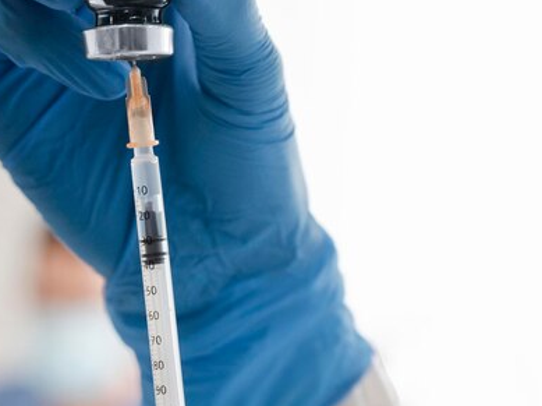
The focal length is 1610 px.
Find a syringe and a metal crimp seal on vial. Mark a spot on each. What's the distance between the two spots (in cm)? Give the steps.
Syringe: at (159, 290), depth ~ 36.9 cm
Metal crimp seal on vial: at (128, 42), depth ~ 34.2 cm
Gap in the image plane ~ 5.4 cm
Depth gap = 36.9 - 34.2 = 2.7 cm
Straight-line distance = sqrt(gap in the image plane**2 + depth gap**2) = sqrt(5.4**2 + 2.7**2) = 6.0 cm
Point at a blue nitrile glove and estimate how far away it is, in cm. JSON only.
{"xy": [204, 155], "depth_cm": 40.4}
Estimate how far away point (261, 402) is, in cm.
41.1
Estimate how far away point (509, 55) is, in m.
0.590
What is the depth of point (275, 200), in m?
0.405
